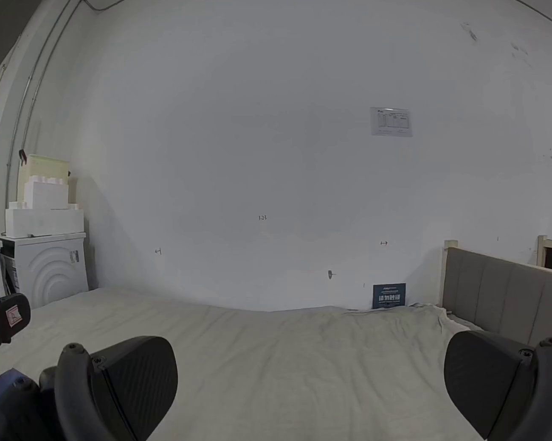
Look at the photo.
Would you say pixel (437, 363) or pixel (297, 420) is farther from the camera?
pixel (437, 363)
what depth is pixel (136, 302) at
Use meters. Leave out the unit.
1.16
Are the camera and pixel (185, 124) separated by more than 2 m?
nope
